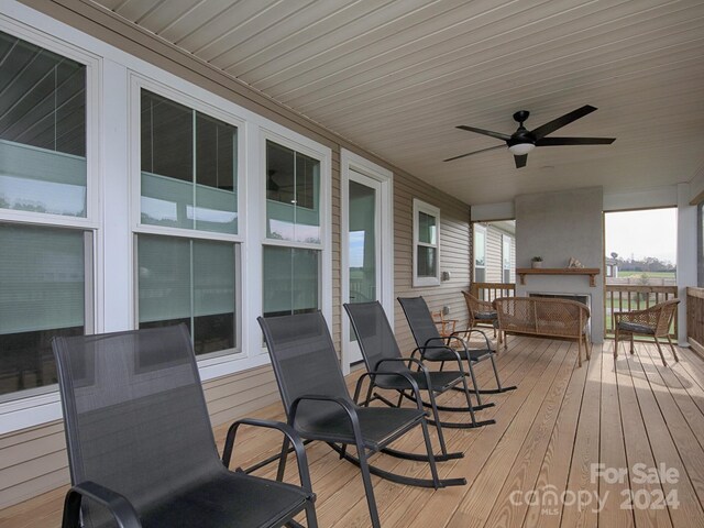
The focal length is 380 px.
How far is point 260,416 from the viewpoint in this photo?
322cm

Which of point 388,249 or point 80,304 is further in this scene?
point 388,249

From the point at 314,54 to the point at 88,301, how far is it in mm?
2216

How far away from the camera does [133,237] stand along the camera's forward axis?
246 cm

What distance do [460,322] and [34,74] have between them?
7.51 metres

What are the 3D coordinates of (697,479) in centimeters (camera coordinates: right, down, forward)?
(199, 124, 221)

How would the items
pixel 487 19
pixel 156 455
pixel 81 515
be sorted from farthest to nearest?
pixel 487 19, pixel 156 455, pixel 81 515

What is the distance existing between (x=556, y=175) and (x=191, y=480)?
6330mm

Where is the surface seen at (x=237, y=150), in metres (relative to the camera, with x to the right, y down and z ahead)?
(-0.96, -0.95, 3.20)

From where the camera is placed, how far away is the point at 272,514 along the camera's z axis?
4.11ft

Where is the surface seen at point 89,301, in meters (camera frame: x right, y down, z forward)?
(-1.55, 0.22, 2.26)

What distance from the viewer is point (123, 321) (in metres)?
2.38

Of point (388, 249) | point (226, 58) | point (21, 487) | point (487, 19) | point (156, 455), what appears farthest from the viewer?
point (388, 249)

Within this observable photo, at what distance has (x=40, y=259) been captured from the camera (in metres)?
2.08

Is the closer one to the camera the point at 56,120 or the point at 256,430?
the point at 56,120

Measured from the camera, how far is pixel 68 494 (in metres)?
1.13

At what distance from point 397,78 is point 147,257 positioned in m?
2.34

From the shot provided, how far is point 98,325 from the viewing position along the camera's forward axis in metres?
2.28

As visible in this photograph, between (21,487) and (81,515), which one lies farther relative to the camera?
(21,487)

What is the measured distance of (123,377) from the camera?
4.72 feet

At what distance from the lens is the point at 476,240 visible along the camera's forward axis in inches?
344

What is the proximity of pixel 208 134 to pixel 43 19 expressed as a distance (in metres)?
1.12

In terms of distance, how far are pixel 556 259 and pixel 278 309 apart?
570cm
